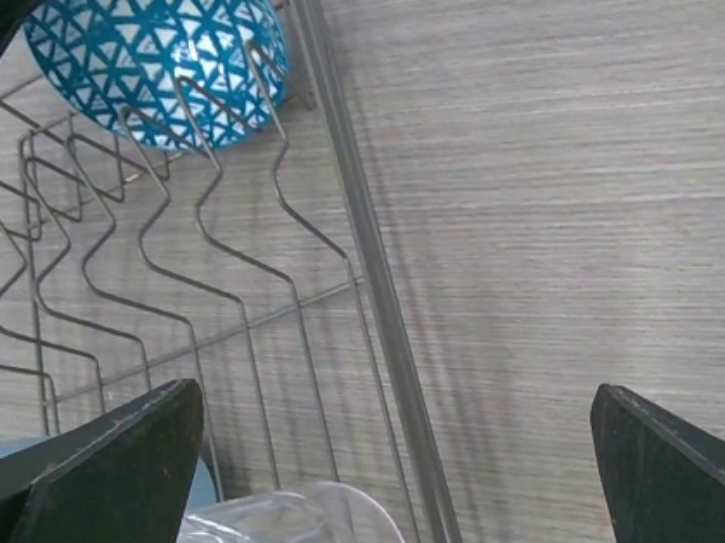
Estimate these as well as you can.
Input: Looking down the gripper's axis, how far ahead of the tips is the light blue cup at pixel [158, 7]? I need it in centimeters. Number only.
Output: 23.2
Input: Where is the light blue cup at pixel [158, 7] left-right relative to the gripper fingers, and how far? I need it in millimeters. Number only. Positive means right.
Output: -114
